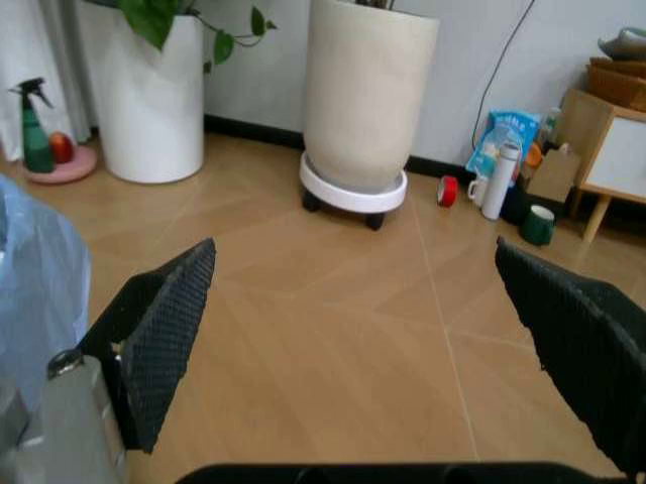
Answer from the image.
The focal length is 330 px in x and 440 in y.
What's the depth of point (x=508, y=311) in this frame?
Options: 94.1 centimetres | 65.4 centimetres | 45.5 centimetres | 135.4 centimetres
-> 94.1 centimetres
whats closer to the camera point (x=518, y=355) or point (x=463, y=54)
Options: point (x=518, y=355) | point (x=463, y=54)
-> point (x=518, y=355)
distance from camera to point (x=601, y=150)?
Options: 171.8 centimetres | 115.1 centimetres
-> 115.1 centimetres
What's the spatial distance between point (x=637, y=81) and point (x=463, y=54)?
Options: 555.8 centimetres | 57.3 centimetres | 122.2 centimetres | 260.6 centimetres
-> 57.3 centimetres
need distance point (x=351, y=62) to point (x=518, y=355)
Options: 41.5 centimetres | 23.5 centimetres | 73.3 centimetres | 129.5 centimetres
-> 73.3 centimetres
